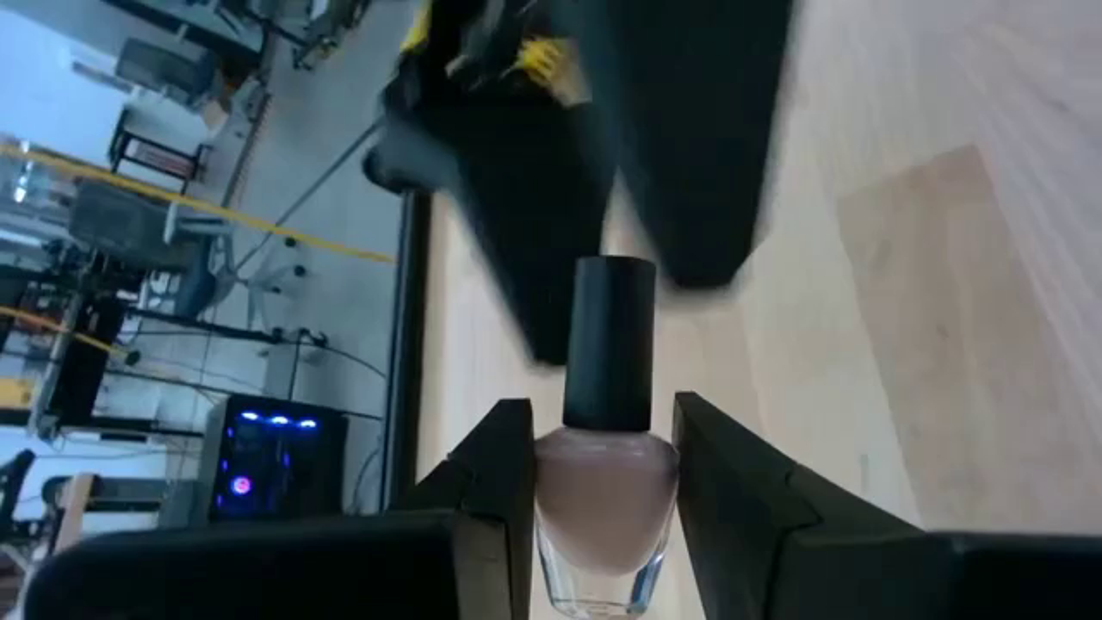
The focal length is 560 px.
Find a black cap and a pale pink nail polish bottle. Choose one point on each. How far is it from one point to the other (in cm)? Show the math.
Black cap: pixel (610, 345), depth ~ 9.3 cm
Pale pink nail polish bottle: pixel (605, 500), depth ~ 9.0 cm
Offset across the image ~ 2.5 cm
Depth offset = 9.3 - 9.0 = 0.3 cm
Distance = sqrt(offset across the image**2 + depth offset**2) = sqrt(2.5**2 + 0.3**2) = 2.5 cm
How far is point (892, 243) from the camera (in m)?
0.200
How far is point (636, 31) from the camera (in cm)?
6.0
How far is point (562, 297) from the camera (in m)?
0.117
